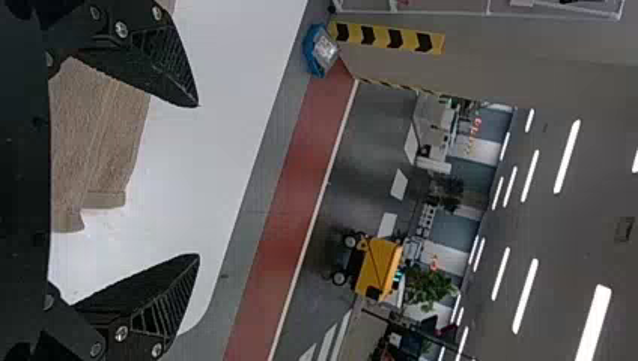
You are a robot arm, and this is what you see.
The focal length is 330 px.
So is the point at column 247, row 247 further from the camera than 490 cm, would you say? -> no
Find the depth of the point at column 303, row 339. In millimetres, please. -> approx. 3952 mm
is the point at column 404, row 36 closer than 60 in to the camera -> no
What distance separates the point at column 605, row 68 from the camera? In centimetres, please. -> approx. 172.5 cm
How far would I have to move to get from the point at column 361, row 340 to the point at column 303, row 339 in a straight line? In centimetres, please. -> approx. 473.7 cm
